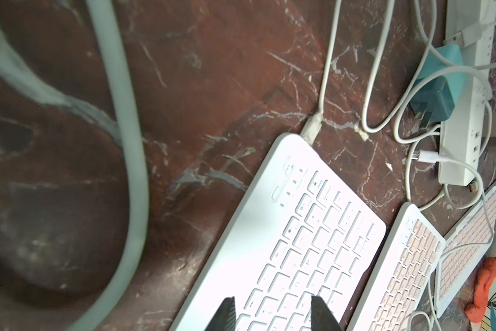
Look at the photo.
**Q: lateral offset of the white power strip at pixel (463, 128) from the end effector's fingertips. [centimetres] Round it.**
20 centimeters to the right

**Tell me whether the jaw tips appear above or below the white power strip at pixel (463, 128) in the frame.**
below

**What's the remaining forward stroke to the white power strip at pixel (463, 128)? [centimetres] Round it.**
around 16 centimeters

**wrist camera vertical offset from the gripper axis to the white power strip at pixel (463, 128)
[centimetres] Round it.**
4 centimeters up

